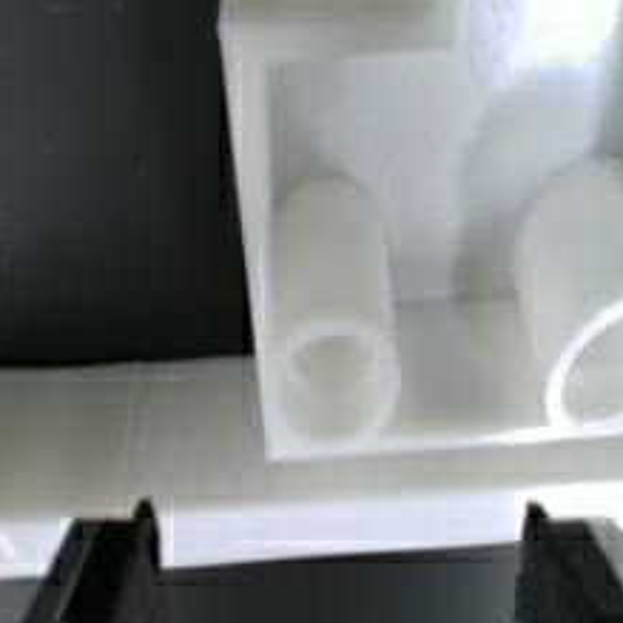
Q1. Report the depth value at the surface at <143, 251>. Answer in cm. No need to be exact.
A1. Around 12 centimetres

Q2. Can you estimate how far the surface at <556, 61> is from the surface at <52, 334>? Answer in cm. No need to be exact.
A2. Around 14 centimetres

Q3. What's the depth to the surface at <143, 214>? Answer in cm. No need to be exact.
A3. Around 12 centimetres

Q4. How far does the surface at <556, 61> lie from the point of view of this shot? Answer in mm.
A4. Around 102 millimetres

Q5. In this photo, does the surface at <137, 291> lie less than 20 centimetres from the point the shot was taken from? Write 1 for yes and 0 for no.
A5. 1

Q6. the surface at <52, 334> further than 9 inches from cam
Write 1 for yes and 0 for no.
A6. 0

